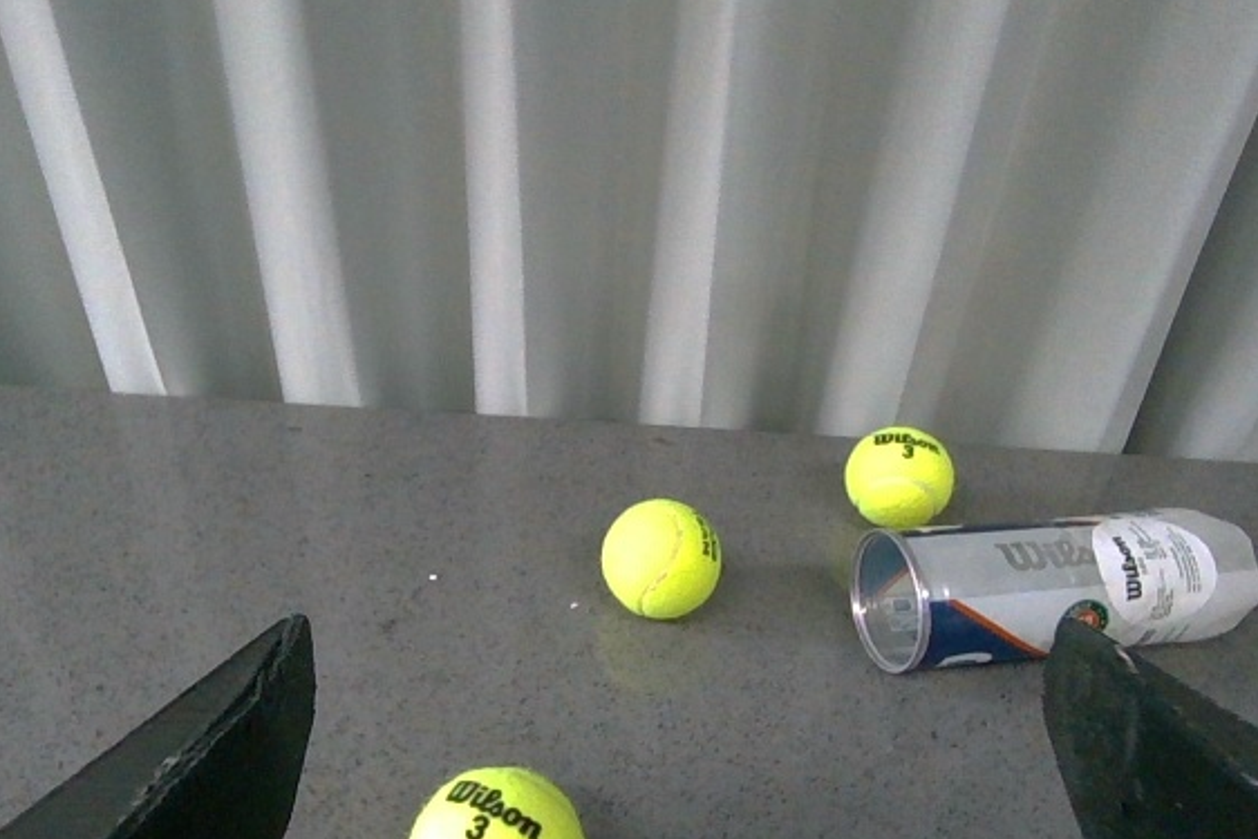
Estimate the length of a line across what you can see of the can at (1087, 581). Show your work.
Physical span ≈ 21.1 cm
Edges: (852, 605), (1255, 565)
Apparent span = √((1255 - 852)² + (605 - 565)²) = 405 px
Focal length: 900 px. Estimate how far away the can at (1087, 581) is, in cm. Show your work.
Depth = focal length × physical span / apparent span = 900 × 21.1 / 405 = 46.9 cm
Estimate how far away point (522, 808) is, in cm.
32.4
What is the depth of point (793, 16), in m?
0.546
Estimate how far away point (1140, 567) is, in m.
0.458
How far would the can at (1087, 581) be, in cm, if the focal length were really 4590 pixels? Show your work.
Depth = focal length × physical span / apparent span = 4590 × 21.1 / 405 = 239.1 cm
